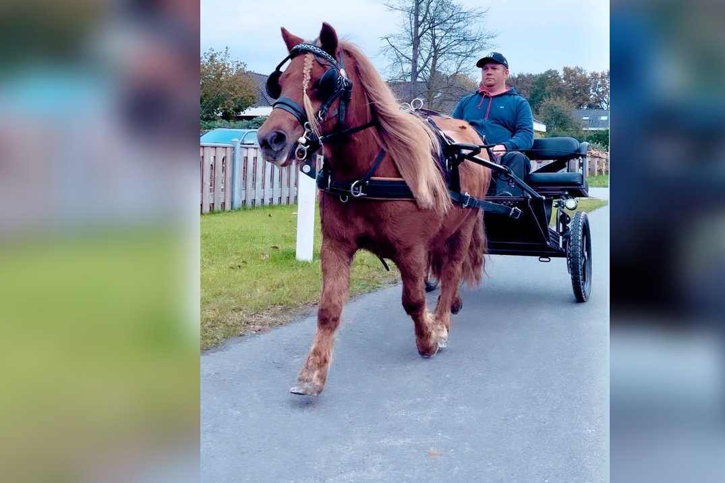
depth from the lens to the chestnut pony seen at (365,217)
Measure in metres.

3.97 meters

